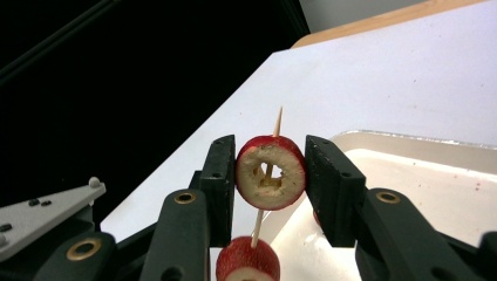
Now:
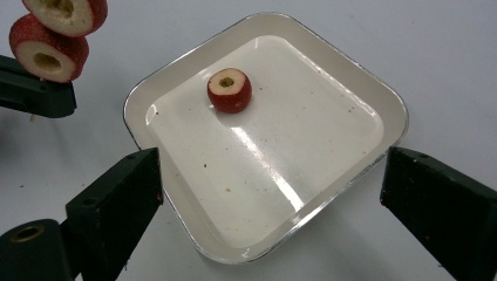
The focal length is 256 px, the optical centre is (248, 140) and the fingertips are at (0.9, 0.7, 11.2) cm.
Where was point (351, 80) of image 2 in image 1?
[455, 158]
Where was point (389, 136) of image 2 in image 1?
out of view
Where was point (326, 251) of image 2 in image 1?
out of view
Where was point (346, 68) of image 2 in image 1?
[441, 150]
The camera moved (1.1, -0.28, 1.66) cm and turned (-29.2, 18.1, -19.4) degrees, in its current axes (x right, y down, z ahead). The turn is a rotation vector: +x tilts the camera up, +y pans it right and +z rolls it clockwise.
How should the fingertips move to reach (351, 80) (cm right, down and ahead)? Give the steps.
In image 1: (455, 158)
Lens distortion: small
Without the rotation = (455, 158) rotated by (29.2, -18.1, 19.4) degrees = (356, 80)
Shift in x = 356 - 351 = 5 px, too small to triangulate
Depth: about 17.8 cm
Right of the camera = (x - centre x) * depth / focal length = (351 - 248) * 17.8 / 256 = 7.2 cm
Down from the camera = (y - centre y) * depth / focal length = (80 - 140) * 17.8 / 256 = -4.2 cm
Offset = (right, down, depth) - fingertips = (7.2, -4.2, 17.8) - (0.9, 0.7, 11.2) = (6.3, -4.9, 6.6) cm
Between the fingers? no
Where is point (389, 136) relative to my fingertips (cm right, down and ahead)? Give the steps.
In image 1: out of view, so can't triangulate
Depth: about 15.5 cm
Right of the camera: about 8.7 cm
Down from the camera: about -0.2 cm
Offset = (right, down, depth) - fingertips = (8.7, -0.2, 15.5) - (0.9, 0.7, 11.2) = (7.8, -0.9, 4.3) cm
Between the fingers? no
